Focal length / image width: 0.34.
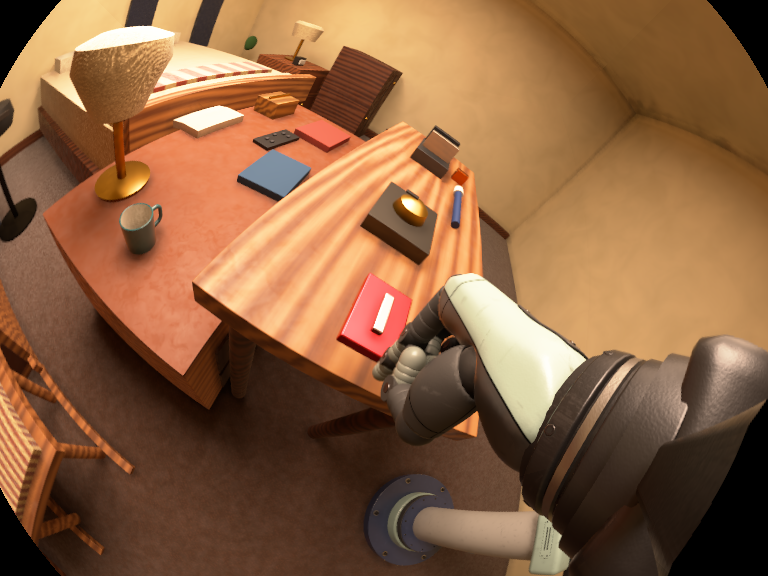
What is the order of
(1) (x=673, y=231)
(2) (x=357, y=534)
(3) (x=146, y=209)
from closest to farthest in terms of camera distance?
(3) (x=146, y=209) < (2) (x=357, y=534) < (1) (x=673, y=231)

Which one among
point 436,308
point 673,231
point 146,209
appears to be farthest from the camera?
point 673,231

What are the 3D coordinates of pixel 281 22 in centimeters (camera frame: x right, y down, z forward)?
(-134.5, -348.3, 194.4)

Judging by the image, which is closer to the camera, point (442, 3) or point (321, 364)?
point (321, 364)

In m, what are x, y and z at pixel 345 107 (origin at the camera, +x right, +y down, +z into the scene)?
(-0.406, -1.905, 2.279)

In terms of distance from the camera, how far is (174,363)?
0.377 metres

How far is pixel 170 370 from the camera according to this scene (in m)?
0.430

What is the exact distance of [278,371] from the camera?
1005 millimetres

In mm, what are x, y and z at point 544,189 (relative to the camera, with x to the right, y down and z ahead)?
(2077, -1275, 2769)

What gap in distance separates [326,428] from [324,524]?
1.583 feet

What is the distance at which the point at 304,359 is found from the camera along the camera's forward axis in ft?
0.983

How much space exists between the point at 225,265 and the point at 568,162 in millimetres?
3619

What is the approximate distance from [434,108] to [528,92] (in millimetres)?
1152

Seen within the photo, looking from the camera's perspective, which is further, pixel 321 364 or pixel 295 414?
pixel 295 414

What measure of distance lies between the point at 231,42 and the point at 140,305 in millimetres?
3998

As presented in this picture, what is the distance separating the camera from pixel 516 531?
1.421 feet

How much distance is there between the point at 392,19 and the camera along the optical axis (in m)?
1.829

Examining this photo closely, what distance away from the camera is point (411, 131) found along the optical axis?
1118 mm

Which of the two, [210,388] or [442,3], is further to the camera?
[442,3]

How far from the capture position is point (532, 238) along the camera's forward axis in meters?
2.813

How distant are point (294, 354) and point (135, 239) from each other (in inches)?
19.06

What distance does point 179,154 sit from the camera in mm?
625

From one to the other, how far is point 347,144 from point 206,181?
81.4cm
